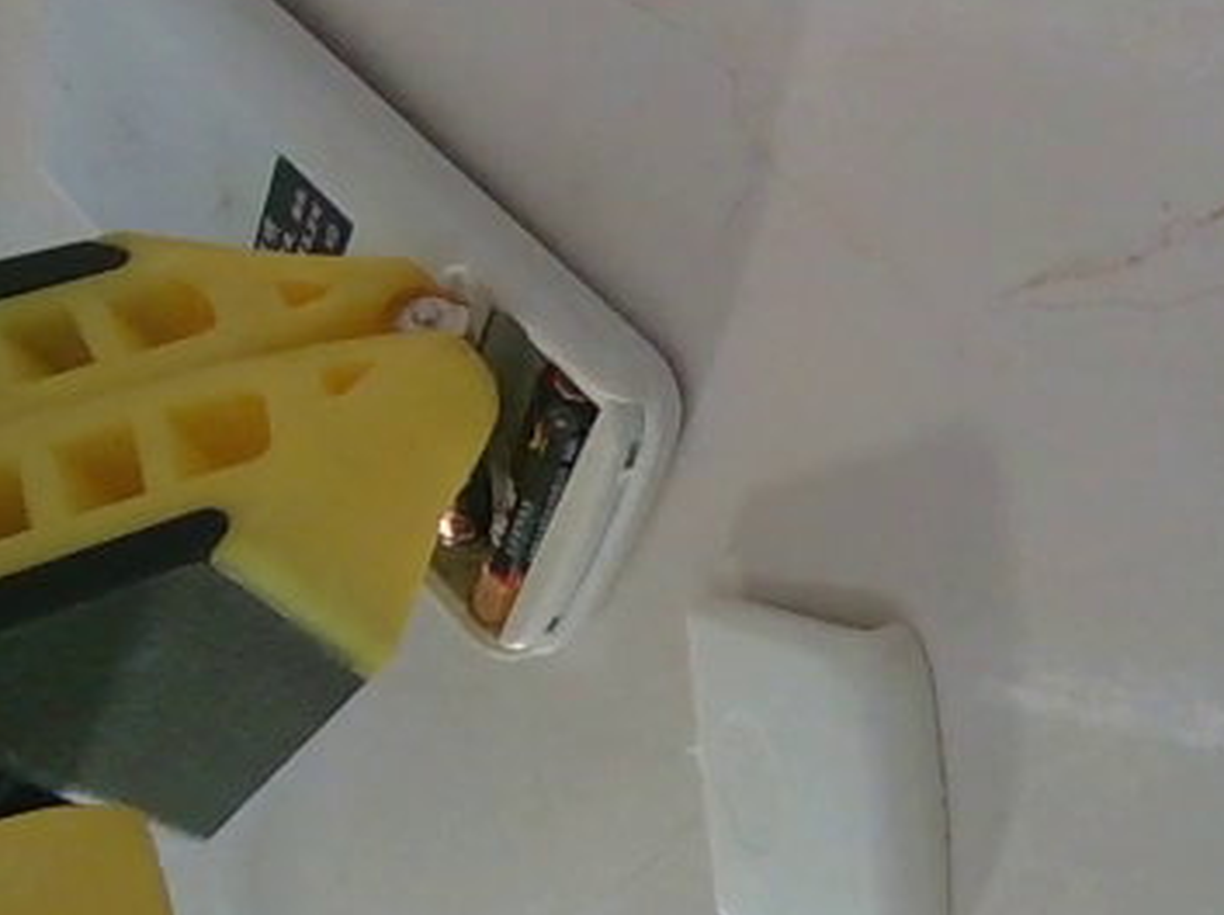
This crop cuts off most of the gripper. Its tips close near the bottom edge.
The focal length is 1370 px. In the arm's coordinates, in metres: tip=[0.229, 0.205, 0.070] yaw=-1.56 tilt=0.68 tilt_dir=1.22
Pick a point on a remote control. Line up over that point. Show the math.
Remote control: at (292, 136)
Where the gripper would land: (1185, 616)
Offset right in the image ≈ -0.127 m
Offset up in the image ≈ 0.044 m
Image right, in the arm's axes = (cos(yaw), sin(yaw)) = (cos(-1.56), sin(-1.56)) = (0.011, -1.000)
Image up, in the arm's axes = (-sin(yaw), cos(yaw)) = (1.000, 0.011)
Move = offset right · image right + offset up · image up = -0.127 · (0.011, -1.000) + 0.044 · (1.000, 0.011) = (0.043, 0.127) m
Goal = tip + move = (0.229, 0.205) + (0.043, 0.127) = (0.272, 0.332) m
Distance to move = √(0.043² + 0.127²) = 0.134 m
Lined up before moving (within 0.02 m)? 0.134 ≥ 0.02, so no
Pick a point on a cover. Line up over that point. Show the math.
Cover: at (816, 785)
Where the gripper would land: (1185, 616)
Offset right in the image ≈ -0.042 m
Offset up in the image ≈ -0.032 m
Image right, in the arm's axes = (cos(yaw), sin(yaw)) = (cos(-1.56), sin(-1.56)) = (0.011, -1.000)
Image up, in the arm's axes = (-sin(yaw), cos(yaw)) = (1.000, 0.011)
Move = offset right · image right + offset up · image up = -0.042 · (0.011, -1.000) + (-0.032) · (1.000, 0.011) = (-0.032, 0.042) m
Goal = tip + move = (0.229, 0.205) + (-0.032, 0.042) = (0.197, 0.247) m
Distance to move = √((-0.032)² + 0.042²) = 0.053 m
Lined up before moving (within 0.02 m)? 0.053 ≥ 0.02, so no
